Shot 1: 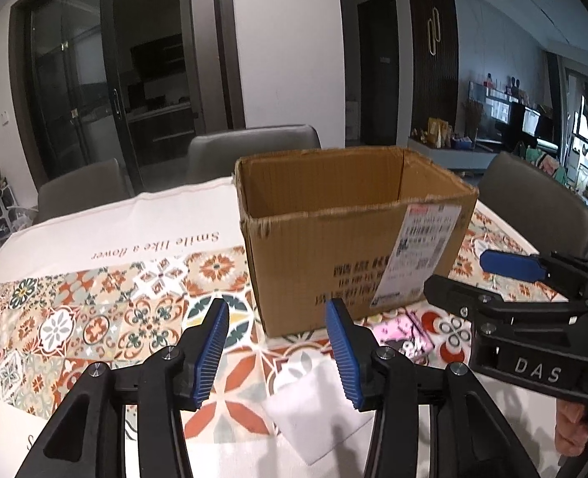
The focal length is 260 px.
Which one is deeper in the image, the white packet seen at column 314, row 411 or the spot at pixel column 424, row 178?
The spot at pixel column 424, row 178.

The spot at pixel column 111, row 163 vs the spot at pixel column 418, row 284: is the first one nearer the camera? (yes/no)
No.

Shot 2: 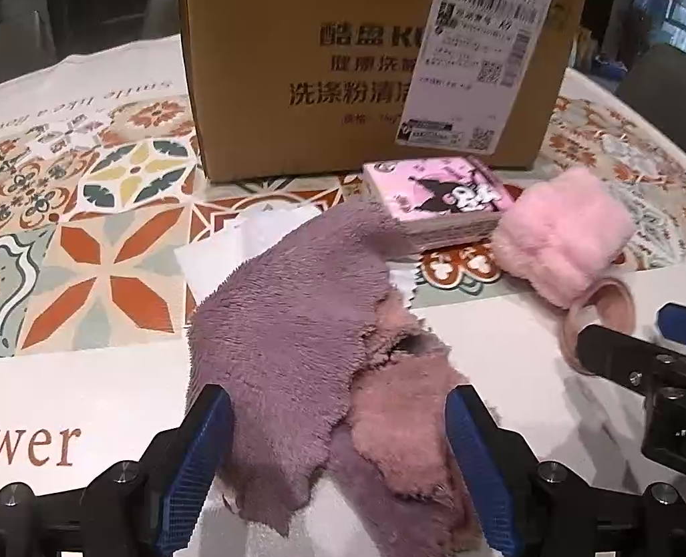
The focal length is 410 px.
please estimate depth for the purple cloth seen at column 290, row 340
0.133 meters.

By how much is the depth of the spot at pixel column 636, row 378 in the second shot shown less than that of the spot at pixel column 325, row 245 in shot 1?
0.088 meters.

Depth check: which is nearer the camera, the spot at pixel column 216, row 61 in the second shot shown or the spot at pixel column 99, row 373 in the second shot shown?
The spot at pixel column 99, row 373 in the second shot shown.

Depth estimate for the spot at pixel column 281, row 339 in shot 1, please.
0.264 meters.

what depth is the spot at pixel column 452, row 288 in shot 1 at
0.118 meters.

